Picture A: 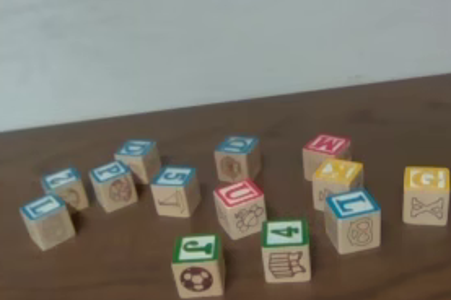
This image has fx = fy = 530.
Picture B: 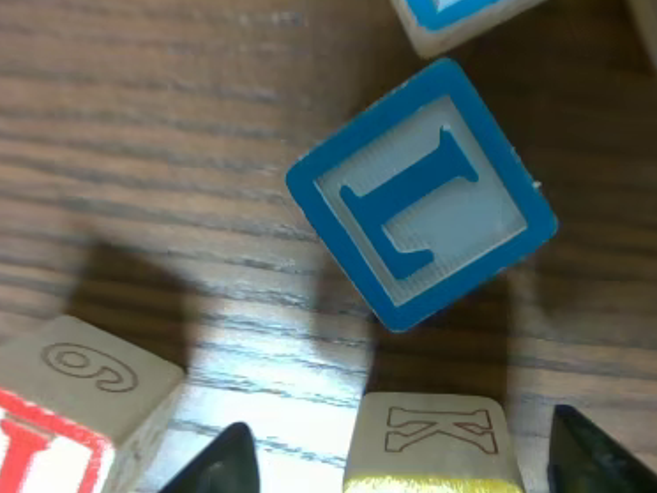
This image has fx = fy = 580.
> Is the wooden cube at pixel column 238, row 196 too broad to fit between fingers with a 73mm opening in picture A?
nope
